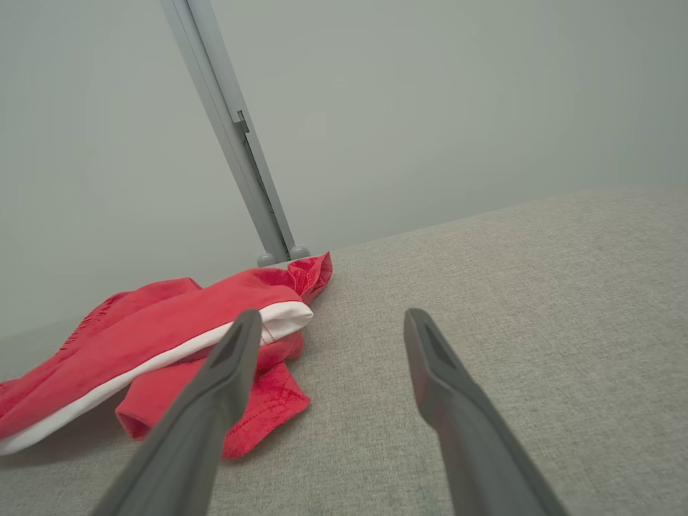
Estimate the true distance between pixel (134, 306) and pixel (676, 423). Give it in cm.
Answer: ~34.1 cm
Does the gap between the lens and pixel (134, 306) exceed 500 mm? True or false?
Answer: False
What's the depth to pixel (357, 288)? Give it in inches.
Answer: About 11.6 in from the camera.
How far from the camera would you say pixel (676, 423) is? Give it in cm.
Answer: Looks like 14.7 cm.
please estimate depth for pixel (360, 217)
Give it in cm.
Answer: Its depth is about 68.9 cm.
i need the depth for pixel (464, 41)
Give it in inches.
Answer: Around 22.1 in.
